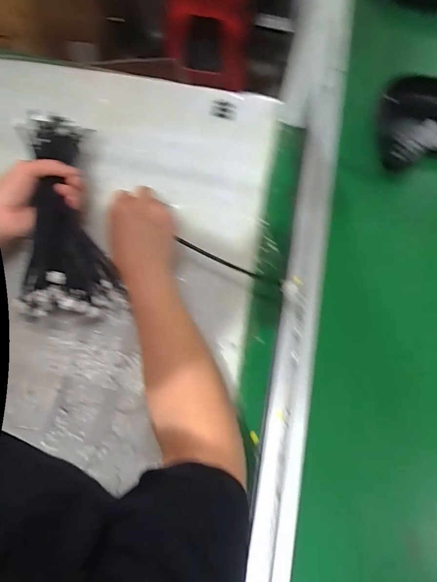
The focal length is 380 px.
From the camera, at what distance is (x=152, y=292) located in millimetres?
405

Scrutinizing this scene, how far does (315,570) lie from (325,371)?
40.5 cm

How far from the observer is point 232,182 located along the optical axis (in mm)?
537

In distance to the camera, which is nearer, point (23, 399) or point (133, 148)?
point (23, 399)

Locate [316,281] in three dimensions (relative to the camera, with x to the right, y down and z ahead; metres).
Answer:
(0.141, -0.013, 0.542)

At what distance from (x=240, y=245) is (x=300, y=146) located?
0.215 m

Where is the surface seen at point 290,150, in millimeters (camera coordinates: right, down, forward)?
(111, -215, 577)

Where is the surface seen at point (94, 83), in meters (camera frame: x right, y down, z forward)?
(-0.200, -0.335, 0.606)

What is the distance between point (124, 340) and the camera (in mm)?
424

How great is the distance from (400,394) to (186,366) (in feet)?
1.216

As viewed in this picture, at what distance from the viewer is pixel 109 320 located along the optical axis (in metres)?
0.430

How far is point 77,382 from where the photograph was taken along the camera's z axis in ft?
1.306

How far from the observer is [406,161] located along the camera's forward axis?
582 mm

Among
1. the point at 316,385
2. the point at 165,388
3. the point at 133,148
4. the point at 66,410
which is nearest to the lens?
the point at 165,388

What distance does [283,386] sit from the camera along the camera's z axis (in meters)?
0.430

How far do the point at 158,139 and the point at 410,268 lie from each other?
40.5 centimetres

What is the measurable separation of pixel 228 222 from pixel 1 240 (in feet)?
0.902

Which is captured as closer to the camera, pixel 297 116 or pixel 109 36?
pixel 297 116

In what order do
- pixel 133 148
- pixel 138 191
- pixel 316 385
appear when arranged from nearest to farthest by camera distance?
1. pixel 138 191
2. pixel 133 148
3. pixel 316 385

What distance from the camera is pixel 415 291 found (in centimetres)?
51.9

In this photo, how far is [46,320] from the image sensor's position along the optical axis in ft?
1.391

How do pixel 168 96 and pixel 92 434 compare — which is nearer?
pixel 92 434

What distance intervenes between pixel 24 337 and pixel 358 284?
43.8 centimetres
